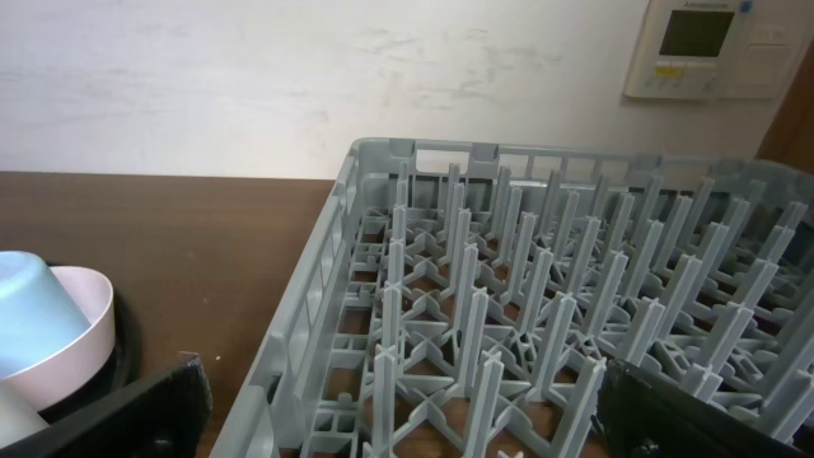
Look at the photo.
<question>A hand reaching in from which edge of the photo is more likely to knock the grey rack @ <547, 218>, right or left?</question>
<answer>right</answer>
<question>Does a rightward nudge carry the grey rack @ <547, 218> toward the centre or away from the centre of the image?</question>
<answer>away from the centre</answer>
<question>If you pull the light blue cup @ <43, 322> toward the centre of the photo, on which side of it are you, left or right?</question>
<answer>right</answer>
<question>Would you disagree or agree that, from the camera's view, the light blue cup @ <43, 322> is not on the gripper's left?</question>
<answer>disagree</answer>
